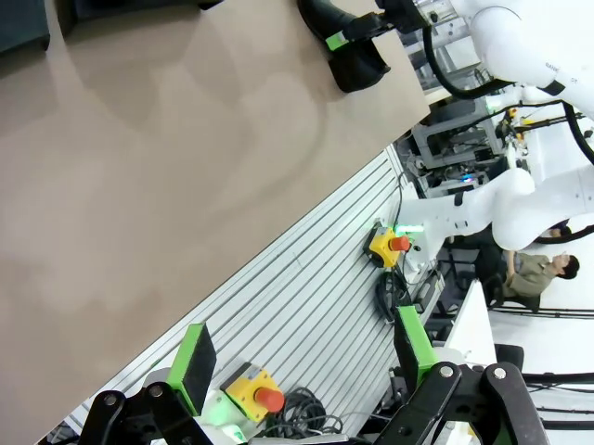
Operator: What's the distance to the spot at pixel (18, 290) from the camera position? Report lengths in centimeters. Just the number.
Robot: 25.1
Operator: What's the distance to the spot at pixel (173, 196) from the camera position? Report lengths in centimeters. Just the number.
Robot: 38.7
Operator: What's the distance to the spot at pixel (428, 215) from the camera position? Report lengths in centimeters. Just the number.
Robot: 86.8
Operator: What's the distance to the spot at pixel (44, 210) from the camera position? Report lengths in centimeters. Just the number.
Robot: 27.9
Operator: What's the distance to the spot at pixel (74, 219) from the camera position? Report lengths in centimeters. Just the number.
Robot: 30.2
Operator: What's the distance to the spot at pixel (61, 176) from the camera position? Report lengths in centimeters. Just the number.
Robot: 29.4
